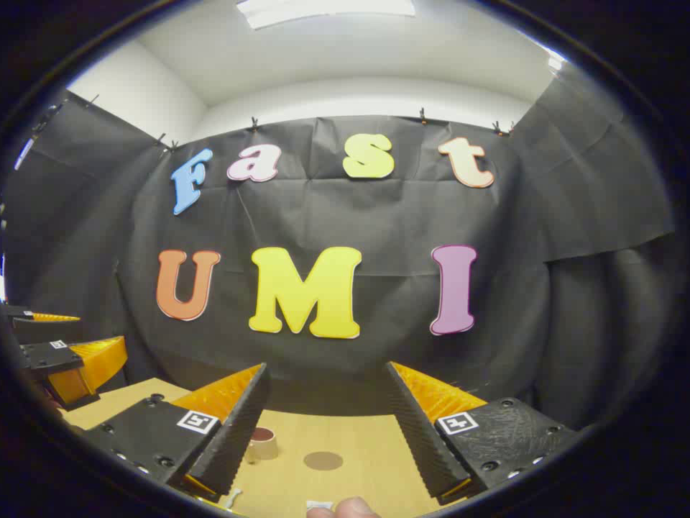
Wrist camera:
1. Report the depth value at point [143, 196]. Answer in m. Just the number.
0.812
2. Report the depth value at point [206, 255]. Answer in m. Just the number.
0.778
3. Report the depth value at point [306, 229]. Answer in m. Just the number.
0.813
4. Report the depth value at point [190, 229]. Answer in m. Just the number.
0.825
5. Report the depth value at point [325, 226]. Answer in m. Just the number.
0.821
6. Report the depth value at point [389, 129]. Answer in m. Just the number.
1.072
